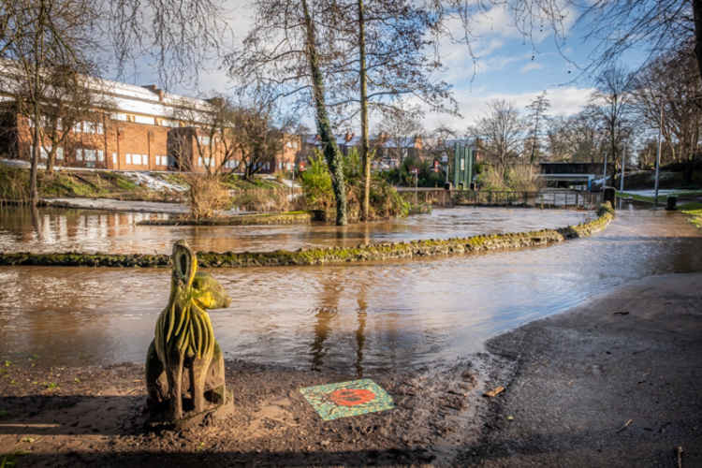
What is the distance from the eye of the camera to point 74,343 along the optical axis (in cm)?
538

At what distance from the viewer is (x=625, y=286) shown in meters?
8.34

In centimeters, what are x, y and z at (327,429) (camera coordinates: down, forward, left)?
(136, 340, 17)

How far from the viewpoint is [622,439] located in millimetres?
3318

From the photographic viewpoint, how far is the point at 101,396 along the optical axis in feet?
12.7

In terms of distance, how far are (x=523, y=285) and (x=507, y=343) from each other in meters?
3.50

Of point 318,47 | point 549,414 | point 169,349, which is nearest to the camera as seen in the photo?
point 169,349

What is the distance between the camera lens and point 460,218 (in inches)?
951

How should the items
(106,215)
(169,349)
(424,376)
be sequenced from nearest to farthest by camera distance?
(169,349) → (424,376) → (106,215)

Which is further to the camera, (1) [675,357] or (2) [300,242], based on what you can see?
(2) [300,242]

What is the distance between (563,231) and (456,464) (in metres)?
14.1

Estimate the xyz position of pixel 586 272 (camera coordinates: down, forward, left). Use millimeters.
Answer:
(789, 9906, -4784)

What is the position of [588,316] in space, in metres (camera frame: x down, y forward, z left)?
(1.10, 6.46, -3.14)

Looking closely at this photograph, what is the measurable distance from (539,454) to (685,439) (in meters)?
1.07

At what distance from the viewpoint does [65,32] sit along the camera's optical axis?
5566 millimetres

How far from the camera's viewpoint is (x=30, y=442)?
3115 millimetres

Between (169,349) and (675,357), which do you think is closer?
(169,349)

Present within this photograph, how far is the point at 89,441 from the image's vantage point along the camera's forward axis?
3150mm

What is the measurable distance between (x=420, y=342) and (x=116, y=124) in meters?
54.5

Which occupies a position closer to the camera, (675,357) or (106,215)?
(675,357)

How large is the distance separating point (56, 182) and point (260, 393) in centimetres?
4018

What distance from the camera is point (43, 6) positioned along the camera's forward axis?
433cm

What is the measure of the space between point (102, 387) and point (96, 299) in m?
3.86
